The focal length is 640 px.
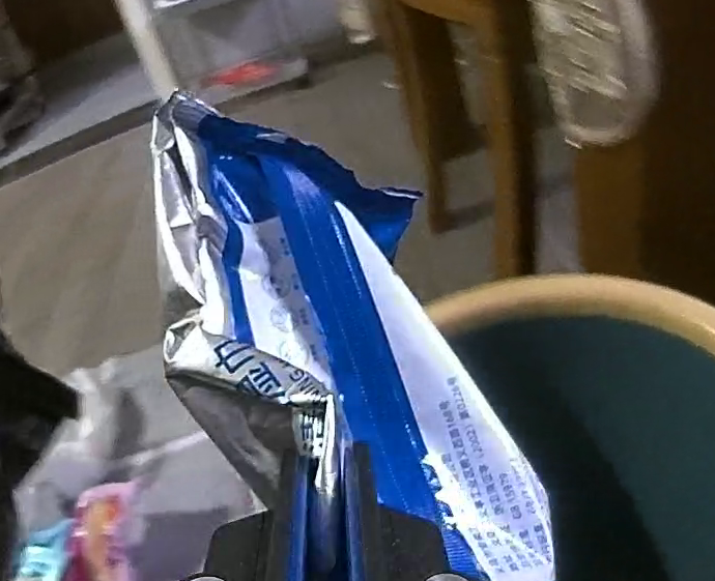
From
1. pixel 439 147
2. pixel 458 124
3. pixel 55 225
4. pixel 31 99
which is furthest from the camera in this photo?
pixel 31 99

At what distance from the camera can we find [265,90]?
1.655 metres

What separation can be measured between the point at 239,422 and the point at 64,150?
198.3 cm

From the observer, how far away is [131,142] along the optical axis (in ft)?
5.464

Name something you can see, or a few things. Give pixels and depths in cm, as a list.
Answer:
- blue wrapper [380,373]: 12.9 cm

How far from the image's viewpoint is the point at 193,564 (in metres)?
0.296

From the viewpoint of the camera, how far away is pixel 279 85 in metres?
1.657

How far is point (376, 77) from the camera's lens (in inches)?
59.04

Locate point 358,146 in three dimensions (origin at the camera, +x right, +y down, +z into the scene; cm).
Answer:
(0.2, -27.8, 121.3)

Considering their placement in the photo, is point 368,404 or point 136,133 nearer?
point 368,404

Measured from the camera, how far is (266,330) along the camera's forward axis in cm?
13.7

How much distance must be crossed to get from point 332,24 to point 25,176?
1039 millimetres

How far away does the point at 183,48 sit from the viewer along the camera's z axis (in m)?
1.652

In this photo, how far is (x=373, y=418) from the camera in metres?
0.122

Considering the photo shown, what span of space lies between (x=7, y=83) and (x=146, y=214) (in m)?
1.817

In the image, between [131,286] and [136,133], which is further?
[136,133]

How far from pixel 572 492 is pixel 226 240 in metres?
0.372

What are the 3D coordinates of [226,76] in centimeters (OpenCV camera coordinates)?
(-35.5, -59.2, 166.2)
